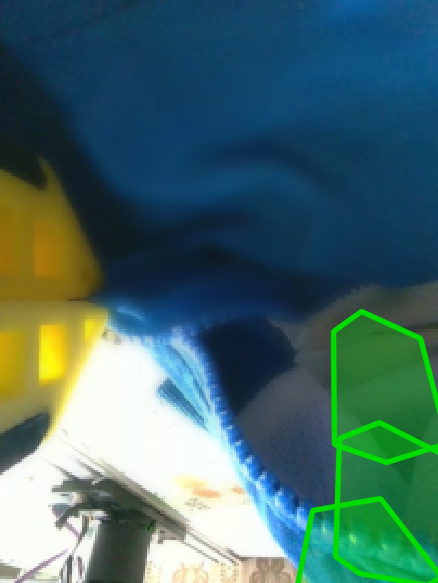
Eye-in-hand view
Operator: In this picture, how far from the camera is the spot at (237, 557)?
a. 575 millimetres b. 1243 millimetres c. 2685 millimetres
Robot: a. 575 millimetres
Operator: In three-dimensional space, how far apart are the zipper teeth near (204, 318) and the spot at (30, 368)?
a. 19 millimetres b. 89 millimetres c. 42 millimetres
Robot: c. 42 millimetres
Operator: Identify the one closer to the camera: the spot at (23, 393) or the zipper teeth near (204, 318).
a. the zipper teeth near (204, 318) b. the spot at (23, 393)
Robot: b. the spot at (23, 393)
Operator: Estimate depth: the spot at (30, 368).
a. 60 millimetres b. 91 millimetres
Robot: a. 60 millimetres
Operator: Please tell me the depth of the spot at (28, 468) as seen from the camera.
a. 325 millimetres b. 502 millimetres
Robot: a. 325 millimetres
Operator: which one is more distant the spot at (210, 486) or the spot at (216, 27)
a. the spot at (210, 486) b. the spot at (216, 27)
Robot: a. the spot at (210, 486)
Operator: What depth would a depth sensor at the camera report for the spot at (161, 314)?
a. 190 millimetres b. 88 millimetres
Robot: b. 88 millimetres
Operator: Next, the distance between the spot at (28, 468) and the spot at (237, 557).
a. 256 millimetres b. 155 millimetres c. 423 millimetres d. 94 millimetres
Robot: c. 423 millimetres
